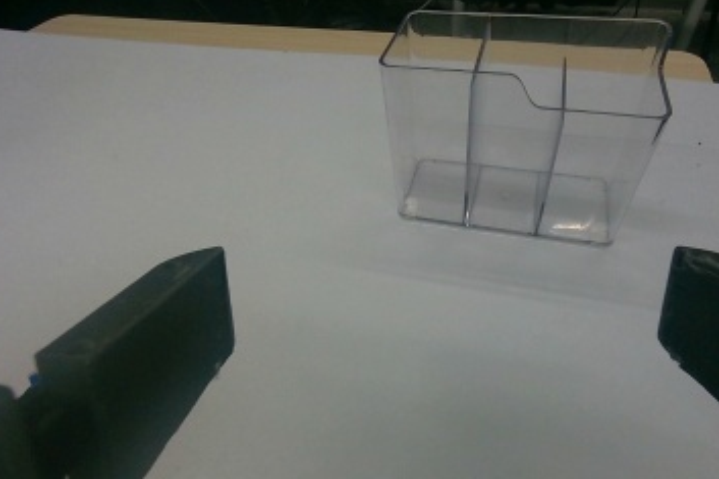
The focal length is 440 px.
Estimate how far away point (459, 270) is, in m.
0.246
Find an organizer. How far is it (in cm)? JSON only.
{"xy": [526, 121], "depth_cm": 20.1}
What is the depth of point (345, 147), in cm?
32.7
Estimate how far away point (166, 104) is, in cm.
38.9
